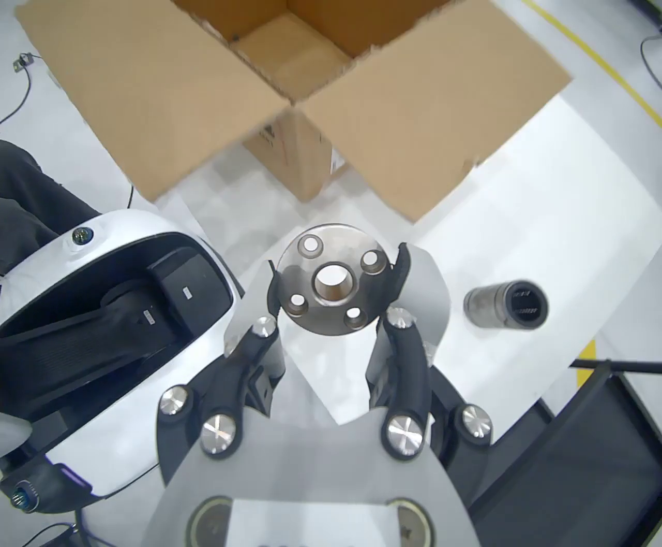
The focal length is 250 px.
Report the depth value at point <224, 186>. (in centimeters) Answer: 33.4 cm
Distance of point <379, 527> relative to point <569, 77>? (in centimeters) Answer: 34.6 cm
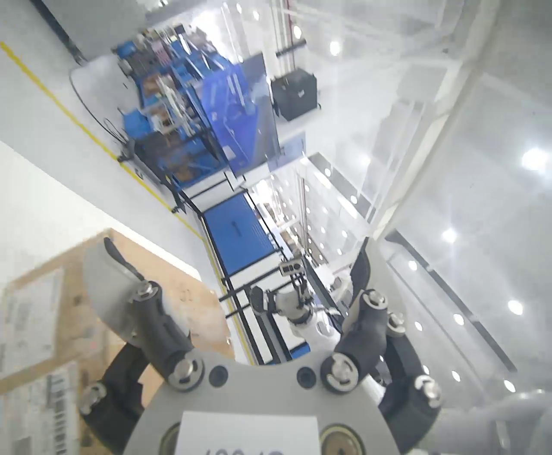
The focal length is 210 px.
Report the depth value at point <132, 127>. (in centimeters) Answer: 272.2 cm
Distance of point <338, 139> relative to point <132, 127>? (in centimeters) Answer: 376.4 cm
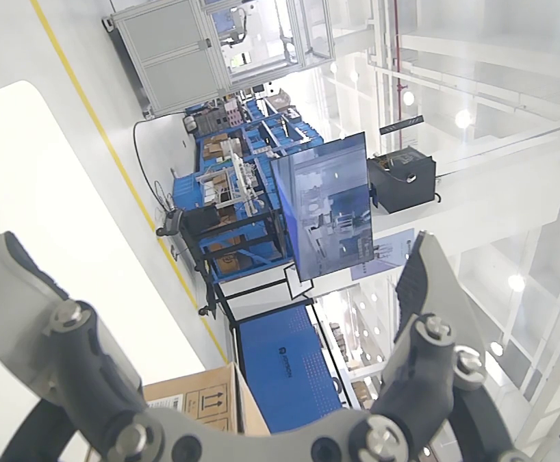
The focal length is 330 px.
Report the depth value at point <372, 55>. (in centimeters) Answer: 546.5 cm
Distance of point <533, 122> relative to point <357, 77>? (in centimeters) Answer: 275.8 cm
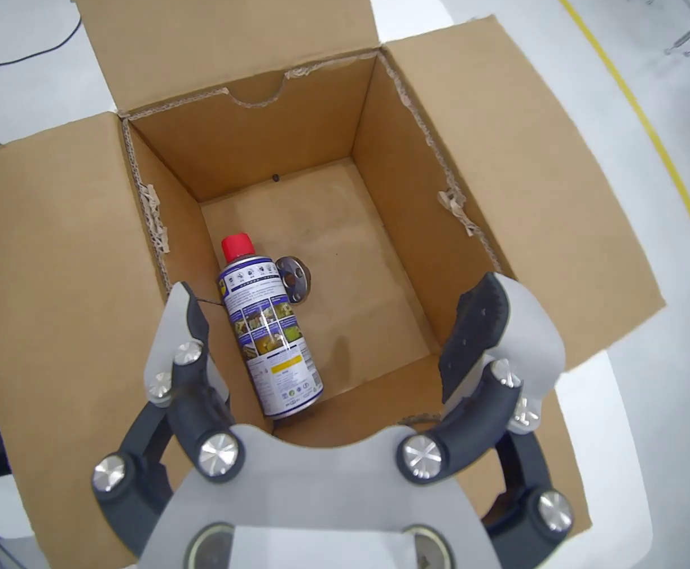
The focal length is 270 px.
Report the depth value at point <183, 127>. (in centimeters) Answer: 21.8 cm
Distance of point <583, 9> relative to point <383, 323>? (in centimeters) Answer: 276.5 cm
